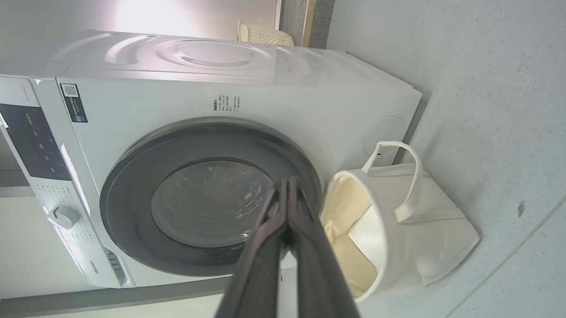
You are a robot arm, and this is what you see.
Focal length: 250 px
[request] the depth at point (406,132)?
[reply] 58.6 centimetres
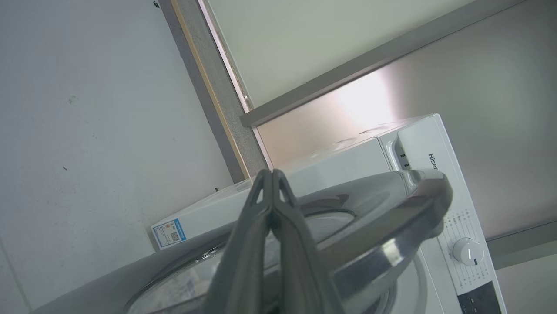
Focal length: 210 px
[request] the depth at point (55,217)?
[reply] 47.1 centimetres
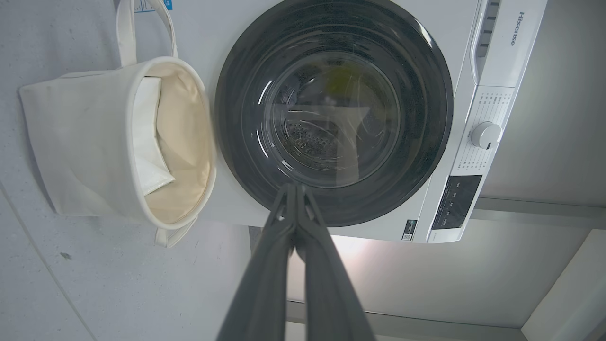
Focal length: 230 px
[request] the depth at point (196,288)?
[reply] 90.4 centimetres
